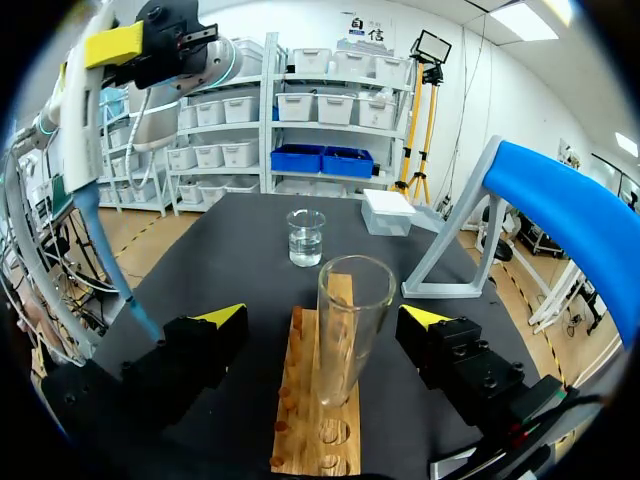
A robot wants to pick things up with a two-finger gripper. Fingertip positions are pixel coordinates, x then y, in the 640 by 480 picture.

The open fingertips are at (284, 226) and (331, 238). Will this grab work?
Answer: Yes

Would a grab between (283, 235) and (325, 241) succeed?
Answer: Yes

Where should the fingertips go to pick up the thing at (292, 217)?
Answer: [[281, 232], [330, 233]]

